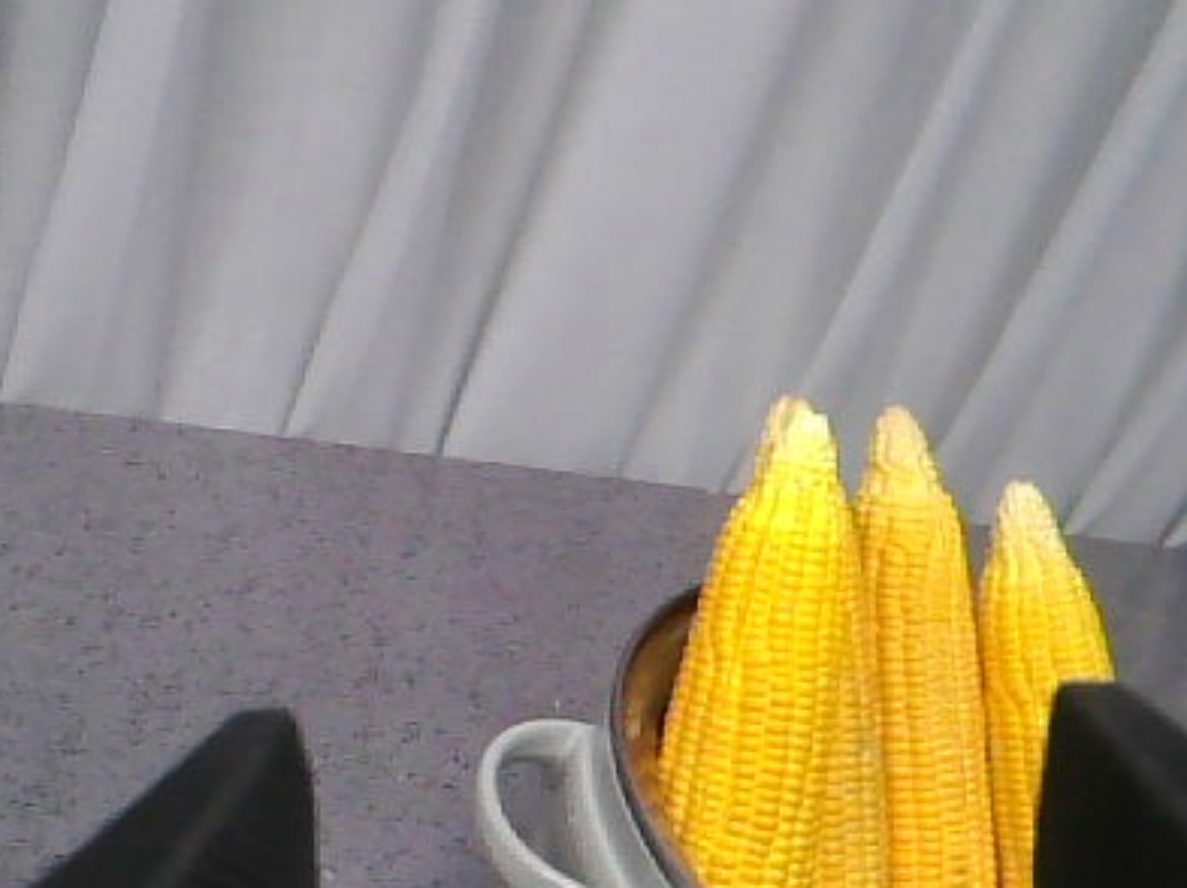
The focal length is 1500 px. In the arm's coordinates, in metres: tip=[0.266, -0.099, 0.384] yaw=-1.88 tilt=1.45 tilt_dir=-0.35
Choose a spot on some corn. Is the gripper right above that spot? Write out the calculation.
Corn: at (931, 726)
Where the gripper would land: below the picture
Offset right in the picture ≈ 0.163 m
Offset up in the picture ≈ 0.287 m
Picture right, in the arm's axes = (cos(yaw), sin(yaw)) = (cos(-1.88), sin(-1.88)) = (-0.304, -0.953)
Picture up, in the arm's axes = (-sin(yaw), cos(yaw)) = (0.953, -0.304)
Move = offset right × picture right + offset up × picture up = 0.163 × (-0.304, -0.953) + 0.287 × (0.953, -0.304) = (0.224, -0.243) m
Target = tip + move = (0.266, -0.099) + (0.224, -0.243) = (0.490, -0.342) m
Length of the move = √(0.224² + (-0.243)²) = 0.330 m
Lined up (within 0.02 m)? 0.330 ≥ 0.02, so no
